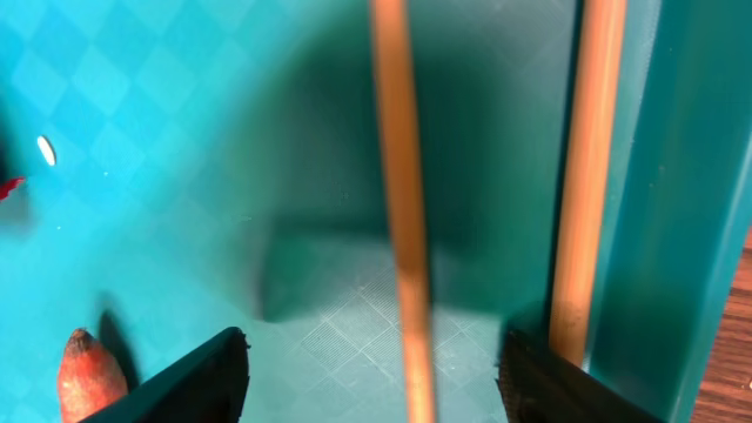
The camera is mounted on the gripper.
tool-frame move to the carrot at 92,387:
3.1 inches left, 0.7 inches down, 0.1 inches forward
